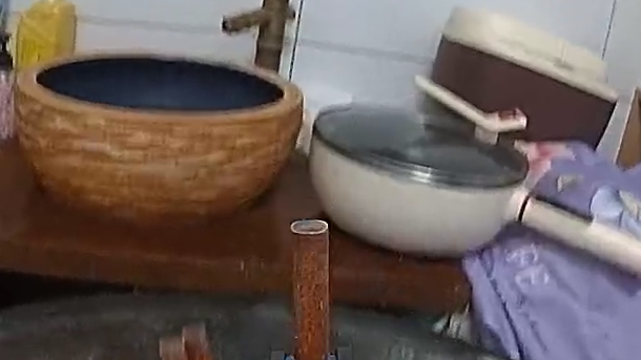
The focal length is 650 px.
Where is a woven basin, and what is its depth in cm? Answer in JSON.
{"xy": [131, 138], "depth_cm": 66.5}
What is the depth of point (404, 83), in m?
1.127
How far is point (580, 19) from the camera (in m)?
1.116
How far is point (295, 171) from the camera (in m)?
0.987
